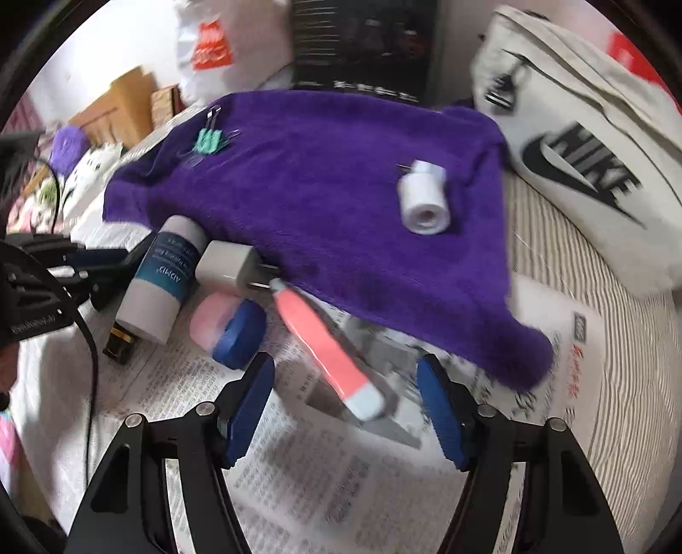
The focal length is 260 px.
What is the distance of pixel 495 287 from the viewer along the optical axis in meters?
0.103

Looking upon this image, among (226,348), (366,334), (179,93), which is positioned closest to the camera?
(226,348)

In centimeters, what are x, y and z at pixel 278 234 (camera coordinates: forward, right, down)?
(12.2, -3.3, -2.6)

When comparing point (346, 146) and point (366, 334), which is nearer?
point (366, 334)

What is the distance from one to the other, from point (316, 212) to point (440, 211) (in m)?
0.082

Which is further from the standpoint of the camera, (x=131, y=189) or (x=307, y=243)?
(x=131, y=189)

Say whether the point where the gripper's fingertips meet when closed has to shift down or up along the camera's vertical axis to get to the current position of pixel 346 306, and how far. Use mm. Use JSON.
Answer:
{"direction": "up", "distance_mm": 28}

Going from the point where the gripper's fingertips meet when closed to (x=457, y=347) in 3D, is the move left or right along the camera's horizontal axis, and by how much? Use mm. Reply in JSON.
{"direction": "right", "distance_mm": 54}

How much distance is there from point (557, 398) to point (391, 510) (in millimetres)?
111

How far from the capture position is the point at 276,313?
0.141 metres

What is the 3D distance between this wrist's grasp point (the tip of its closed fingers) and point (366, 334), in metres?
0.017

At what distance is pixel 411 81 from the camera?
25.9cm

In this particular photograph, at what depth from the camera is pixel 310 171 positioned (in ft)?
0.651

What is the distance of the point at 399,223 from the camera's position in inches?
6.57

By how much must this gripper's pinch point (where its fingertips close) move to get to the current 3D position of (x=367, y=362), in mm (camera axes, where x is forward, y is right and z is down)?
(-1, 9, 0)

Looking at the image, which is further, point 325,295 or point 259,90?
point 259,90

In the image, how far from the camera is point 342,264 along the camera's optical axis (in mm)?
114

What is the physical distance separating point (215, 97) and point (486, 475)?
52.3 centimetres

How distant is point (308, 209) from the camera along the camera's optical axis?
0.175 meters

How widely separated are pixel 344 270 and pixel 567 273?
184 mm

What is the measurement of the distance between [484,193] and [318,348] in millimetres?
150

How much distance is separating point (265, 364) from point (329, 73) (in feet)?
1.306

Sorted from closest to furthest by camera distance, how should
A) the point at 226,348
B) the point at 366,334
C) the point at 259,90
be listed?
the point at 226,348 < the point at 366,334 < the point at 259,90

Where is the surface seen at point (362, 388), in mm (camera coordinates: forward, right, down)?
(110, 7, 44)

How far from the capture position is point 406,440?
106 millimetres

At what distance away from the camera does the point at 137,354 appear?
0.123 meters

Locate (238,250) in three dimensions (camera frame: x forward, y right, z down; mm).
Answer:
(131, -58, -21)
